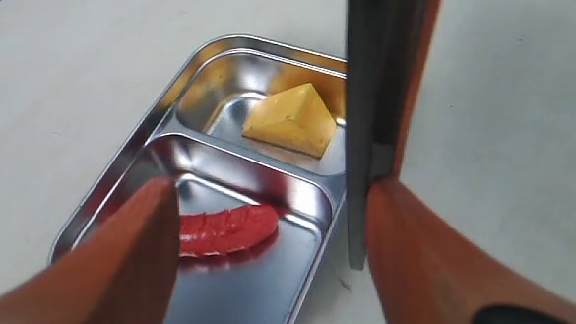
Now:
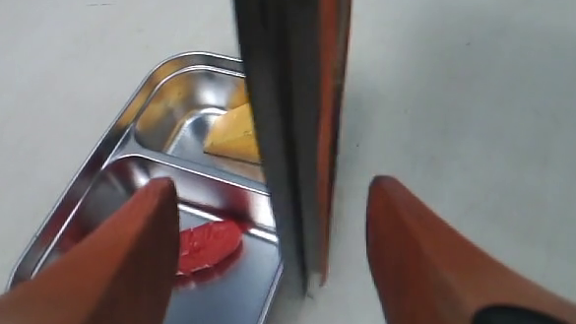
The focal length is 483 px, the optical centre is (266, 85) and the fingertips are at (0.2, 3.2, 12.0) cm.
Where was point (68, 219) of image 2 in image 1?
[111, 191]
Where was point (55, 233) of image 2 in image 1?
[98, 204]
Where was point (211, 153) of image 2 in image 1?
[249, 137]
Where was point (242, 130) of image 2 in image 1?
[284, 115]
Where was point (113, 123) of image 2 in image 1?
[157, 101]
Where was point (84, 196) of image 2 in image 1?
[127, 169]
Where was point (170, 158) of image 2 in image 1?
[210, 138]
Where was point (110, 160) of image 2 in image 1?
[153, 136]
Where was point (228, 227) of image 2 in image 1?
[266, 212]
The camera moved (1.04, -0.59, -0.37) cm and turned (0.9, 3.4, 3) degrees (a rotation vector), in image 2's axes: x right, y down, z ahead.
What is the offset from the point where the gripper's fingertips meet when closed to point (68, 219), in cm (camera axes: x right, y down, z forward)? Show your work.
Match in image 1: (111, 191)
Lens distortion: small, but there's too little parallax to triangulate reliably
Estimated depth ≈ 31.5 cm
Right of the camera ≈ -12.8 cm
Down from the camera ≈ 8.6 cm
Offset = (right, down, depth) − fingertips = (-12.8, 8.6, 31.5) − (0.2, 3.2, 12.0) = (-13.0, 5.4, 19.5) cm
If I closed now, would that point be between the fingertips? no
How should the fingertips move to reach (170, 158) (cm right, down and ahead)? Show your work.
Match in image 1: (210, 138)
Lens distortion: small
Without the rotation = (210, 138) rotated by (-0.9, -3.4, -3) degrees = (184, 150)
Parallax in x = 184 − 170 = 14 px
Pixels from centre = 184 − 266 = -82 px
Depth = (focal length × move right − pixels from centre × move ahead) ÷ parallax = (483 × 1.04 − (-82) × (-0.37)) ÷ 14 = (502.32 − 30.34) ÷ 14 = 471.98 ÷ 14 = 33.7 cm
Right of the camera = (x − centre x) × depth ÷ focal length = (170 − 266) × 33.7 ÷ 483 = -6.7 cm
Down from the camera = (y − centre y) × depth ÷ focal length = (158 − 85) × 33.7 ÷ 483 = 5.1 cm
Offset = (right, down, depth) − fingertips = (-6.7, 5.1, 33.7) − (0.2, 3.2, 12.0) = (-6.9, 1.9, 21.7) cm
If I closed now, would that point be between the fingertips? no
